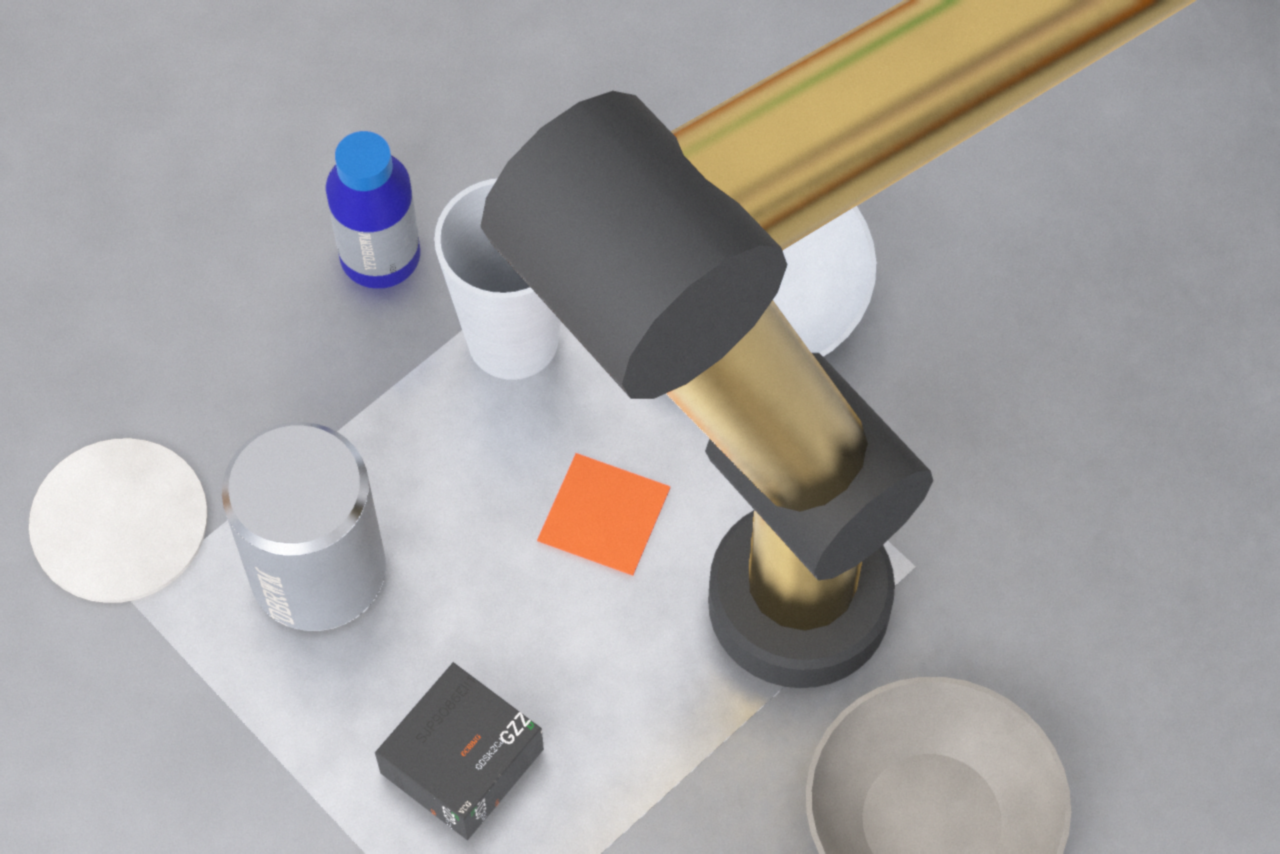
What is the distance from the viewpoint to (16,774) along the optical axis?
1376 millimetres

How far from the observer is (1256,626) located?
1.414 metres

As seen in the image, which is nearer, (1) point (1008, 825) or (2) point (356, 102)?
(1) point (1008, 825)

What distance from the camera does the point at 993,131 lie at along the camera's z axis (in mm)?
1552

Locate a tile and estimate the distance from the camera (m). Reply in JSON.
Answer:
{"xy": [604, 514], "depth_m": 1.438}

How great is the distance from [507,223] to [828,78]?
0.131 metres

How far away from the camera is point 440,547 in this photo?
56.40 inches

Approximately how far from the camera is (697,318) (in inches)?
35.86

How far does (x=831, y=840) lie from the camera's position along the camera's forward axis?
1.339m

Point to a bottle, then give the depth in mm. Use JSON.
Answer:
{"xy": [372, 212], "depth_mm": 1435}

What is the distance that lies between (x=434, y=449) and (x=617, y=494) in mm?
105

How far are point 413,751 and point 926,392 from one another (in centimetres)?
35.7

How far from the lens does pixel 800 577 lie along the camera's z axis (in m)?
1.313

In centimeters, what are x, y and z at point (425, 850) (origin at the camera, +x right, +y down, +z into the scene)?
(-11.0, 21.8, 135.8)

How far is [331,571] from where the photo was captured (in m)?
1.344

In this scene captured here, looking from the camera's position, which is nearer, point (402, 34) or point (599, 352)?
point (599, 352)

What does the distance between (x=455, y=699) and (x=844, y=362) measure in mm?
302

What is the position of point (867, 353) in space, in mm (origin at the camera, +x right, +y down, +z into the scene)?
(128, -41, 1487)

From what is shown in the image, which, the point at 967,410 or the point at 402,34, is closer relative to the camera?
the point at 967,410
